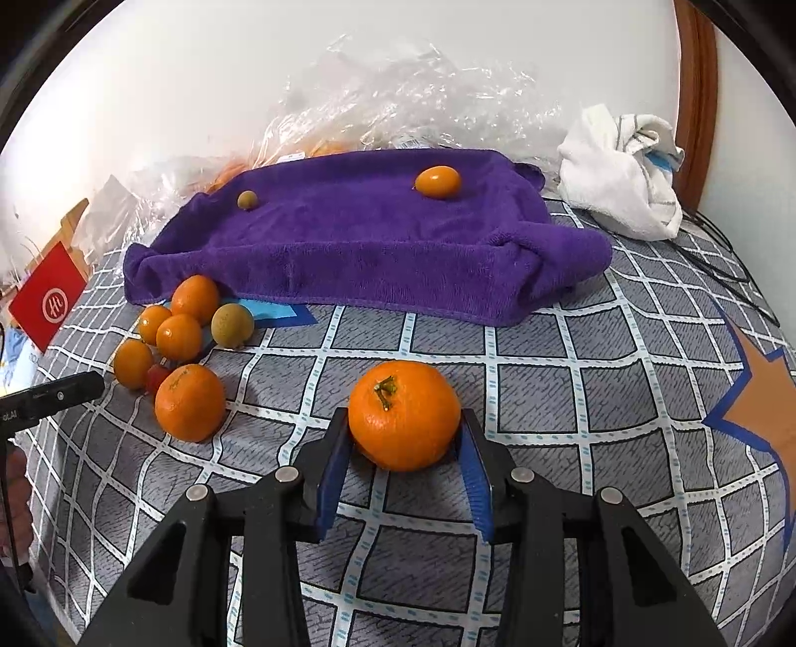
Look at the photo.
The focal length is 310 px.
Which side of the small red fruit seen at column 155, row 376, left or right, should a spoon go if it must sit between the small red fruit seen at column 155, row 376 and the mandarin seen at column 404, row 412 in the picture?
Right
Suppose a person claims the mandarin seen at column 404, row 412 is farther from the lens than the pale yellow-green fruit seen at column 233, row 322. Is that person right or wrong?
Wrong
Suppose the pale yellow-green fruit seen at column 233, row 322 is moved to where the mandarin seen at column 404, row 412 now sits. Which way does it go in the image, right or left?
Right
Which side, right or left, should the arm veer to avoid clipping the grid-patterned table cloth seen at column 598, row 391?
Left
